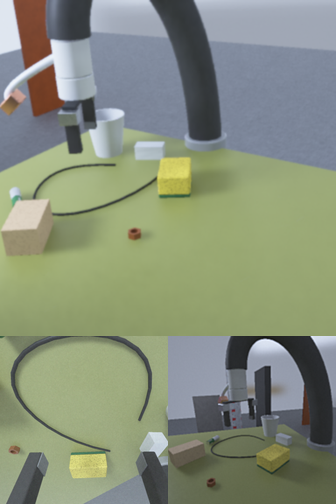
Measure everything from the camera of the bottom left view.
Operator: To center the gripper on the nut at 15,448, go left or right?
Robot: left
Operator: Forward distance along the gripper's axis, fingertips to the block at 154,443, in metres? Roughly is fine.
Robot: 0.07m
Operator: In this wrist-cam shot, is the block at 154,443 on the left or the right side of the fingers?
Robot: right
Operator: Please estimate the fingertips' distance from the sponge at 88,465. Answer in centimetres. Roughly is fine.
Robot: 15cm
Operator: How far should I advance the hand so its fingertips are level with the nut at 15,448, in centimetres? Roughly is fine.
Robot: 8cm
